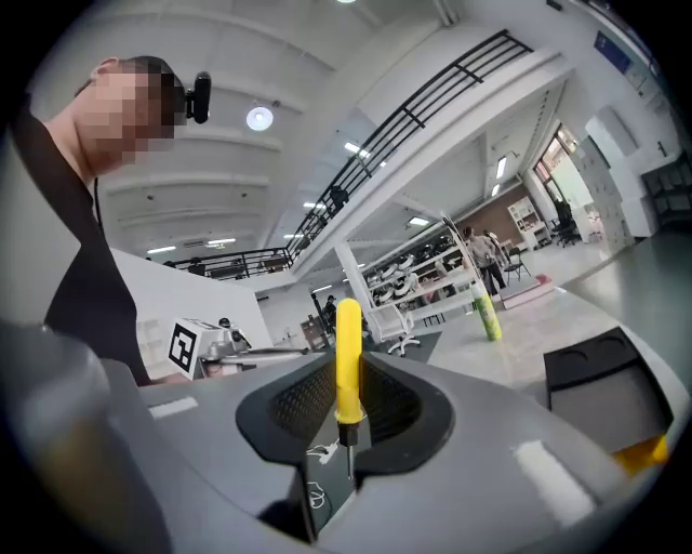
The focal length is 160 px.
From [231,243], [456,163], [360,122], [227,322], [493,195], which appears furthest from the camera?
[231,243]

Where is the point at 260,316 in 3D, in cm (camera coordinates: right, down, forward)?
(-169.9, 83.2, 283.4)

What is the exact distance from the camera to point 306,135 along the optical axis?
366.5 cm

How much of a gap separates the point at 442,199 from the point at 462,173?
1.104m

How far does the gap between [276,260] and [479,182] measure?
22.914 ft

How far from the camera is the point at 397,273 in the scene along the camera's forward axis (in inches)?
111.57

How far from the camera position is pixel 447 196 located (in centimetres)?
403.1

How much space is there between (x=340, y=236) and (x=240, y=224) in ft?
18.626

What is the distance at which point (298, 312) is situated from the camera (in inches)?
235.83

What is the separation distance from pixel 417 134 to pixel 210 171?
19.049ft

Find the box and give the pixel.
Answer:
[593,379]

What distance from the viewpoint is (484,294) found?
49.9 centimetres

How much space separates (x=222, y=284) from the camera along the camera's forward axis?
101.89 inches

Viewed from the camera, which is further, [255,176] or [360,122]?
[255,176]

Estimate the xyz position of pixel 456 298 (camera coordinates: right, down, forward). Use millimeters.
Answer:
(1936, 453, 2609)

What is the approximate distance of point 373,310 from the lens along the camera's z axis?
246.7 cm

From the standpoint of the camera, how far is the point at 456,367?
1.582 feet

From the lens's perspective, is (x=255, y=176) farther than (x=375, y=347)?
Yes
